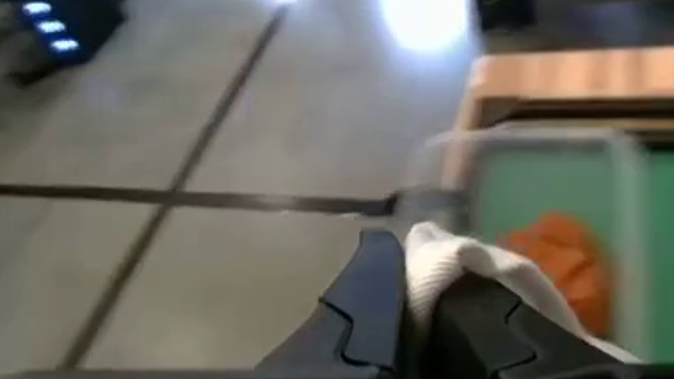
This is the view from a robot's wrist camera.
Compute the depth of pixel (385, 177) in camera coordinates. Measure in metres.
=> 2.0
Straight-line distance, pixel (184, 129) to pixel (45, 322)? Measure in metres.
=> 1.0
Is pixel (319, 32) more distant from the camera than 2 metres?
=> yep
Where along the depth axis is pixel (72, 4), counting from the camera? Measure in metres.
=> 3.2
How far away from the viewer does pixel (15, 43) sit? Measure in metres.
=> 3.3
